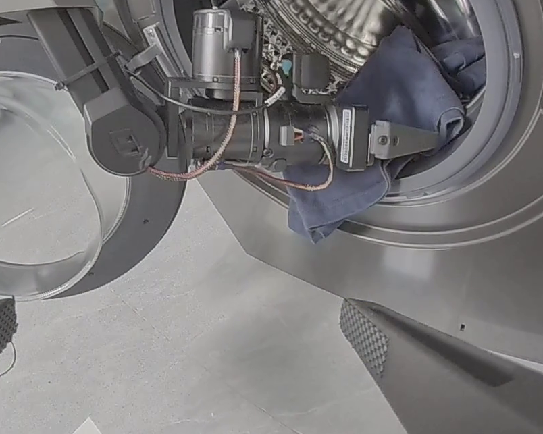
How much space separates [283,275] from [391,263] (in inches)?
11.84

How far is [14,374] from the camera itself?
0.736m

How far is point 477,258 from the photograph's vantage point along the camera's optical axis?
0.354m

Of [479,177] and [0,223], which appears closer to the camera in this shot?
[479,177]

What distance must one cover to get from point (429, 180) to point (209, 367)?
51.4 cm

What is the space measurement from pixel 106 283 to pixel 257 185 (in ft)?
0.924

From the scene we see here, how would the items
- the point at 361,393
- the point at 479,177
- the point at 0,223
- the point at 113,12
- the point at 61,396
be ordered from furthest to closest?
the point at 61,396 > the point at 361,393 > the point at 0,223 > the point at 113,12 > the point at 479,177

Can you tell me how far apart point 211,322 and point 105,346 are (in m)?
0.260

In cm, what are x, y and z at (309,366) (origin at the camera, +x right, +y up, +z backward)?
(7.0, -24.7, -59.3)

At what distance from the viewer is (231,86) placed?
24.3cm

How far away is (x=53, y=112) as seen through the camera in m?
0.325

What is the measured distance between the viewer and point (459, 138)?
28.4 centimetres

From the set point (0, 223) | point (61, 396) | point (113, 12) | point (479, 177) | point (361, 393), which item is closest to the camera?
point (479, 177)

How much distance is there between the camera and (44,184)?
37.9 centimetres

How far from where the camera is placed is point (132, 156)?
23.9 centimetres

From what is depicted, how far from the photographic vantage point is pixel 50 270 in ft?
1.492

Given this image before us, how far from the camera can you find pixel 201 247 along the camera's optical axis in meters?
0.844

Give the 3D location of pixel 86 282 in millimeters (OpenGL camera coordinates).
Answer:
(-275, -113, -497)

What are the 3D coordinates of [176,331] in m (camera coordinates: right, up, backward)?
(-0.184, -0.243, -0.714)

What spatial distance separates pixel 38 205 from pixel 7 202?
0.044 meters

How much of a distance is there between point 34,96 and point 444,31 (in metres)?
0.538

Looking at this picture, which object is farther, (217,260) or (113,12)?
(217,260)

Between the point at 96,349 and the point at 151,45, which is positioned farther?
the point at 96,349
